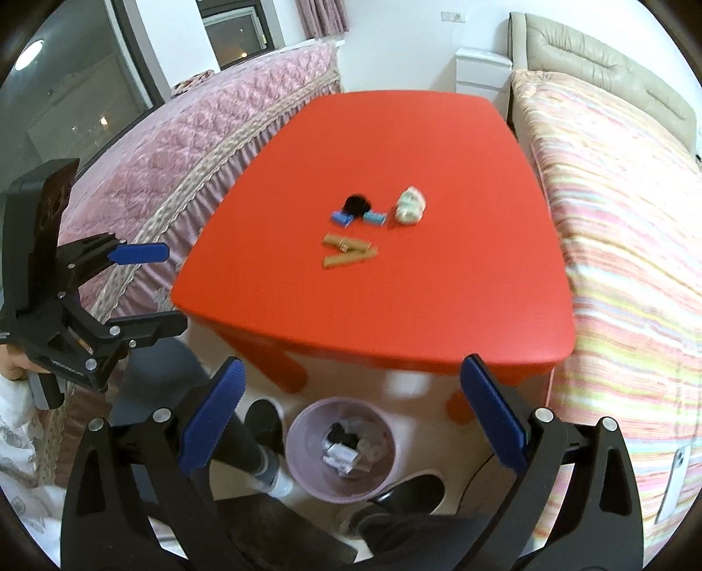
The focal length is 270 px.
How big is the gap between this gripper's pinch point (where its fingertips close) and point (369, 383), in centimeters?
59.5

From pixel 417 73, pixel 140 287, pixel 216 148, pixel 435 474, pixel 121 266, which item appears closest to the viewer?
pixel 121 266

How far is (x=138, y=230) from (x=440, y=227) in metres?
0.49

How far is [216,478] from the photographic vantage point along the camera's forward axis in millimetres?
562

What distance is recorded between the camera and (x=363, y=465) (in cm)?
52.9

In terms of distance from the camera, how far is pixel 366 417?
0.59 metres

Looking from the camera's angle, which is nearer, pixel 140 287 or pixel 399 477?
pixel 140 287

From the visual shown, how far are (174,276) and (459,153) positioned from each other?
589 mm

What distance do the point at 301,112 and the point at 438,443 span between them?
0.94m

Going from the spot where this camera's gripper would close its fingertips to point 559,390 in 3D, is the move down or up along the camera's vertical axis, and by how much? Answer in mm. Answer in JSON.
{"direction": "down", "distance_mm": 104}

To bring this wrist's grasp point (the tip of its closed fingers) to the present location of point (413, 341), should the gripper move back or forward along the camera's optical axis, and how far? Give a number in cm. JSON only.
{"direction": "forward", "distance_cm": 11.5}

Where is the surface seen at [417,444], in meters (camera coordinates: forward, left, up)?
(0.570, -0.166, -0.391)

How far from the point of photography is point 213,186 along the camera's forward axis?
49.7cm

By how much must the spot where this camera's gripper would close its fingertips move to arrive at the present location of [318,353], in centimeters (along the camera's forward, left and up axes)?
(14.8, 3.4, -3.5)

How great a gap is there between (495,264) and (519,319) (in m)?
0.07

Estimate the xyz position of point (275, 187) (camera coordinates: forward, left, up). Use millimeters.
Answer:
(420, 124, 163)

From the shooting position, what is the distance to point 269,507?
46.0cm

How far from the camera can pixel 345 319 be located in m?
0.27

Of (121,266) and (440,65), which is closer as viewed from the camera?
(121,266)

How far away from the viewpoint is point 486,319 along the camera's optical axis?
24.1cm

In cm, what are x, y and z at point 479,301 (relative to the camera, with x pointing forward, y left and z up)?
(25.3, -13.1, -1.7)

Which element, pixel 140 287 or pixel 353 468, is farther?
pixel 353 468

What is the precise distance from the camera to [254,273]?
323mm

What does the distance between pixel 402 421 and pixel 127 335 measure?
2.107ft

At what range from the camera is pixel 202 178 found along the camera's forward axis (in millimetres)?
462

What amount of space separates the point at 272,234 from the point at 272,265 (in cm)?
5.7

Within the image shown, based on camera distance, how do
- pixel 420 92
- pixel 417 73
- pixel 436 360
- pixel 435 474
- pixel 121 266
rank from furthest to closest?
pixel 417 73 > pixel 420 92 > pixel 435 474 > pixel 121 266 > pixel 436 360
